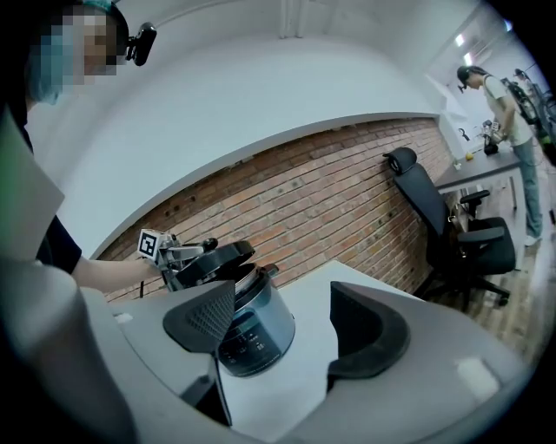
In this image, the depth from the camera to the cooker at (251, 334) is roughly 19.0 cm.
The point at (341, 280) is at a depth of 43.6 cm.
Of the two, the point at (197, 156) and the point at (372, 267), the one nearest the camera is the point at (197, 156).
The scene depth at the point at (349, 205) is 68.3 cm.
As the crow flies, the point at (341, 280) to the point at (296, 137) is 71.8 cm.
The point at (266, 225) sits 65.1 cm from the camera.
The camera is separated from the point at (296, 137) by 64.3 cm.
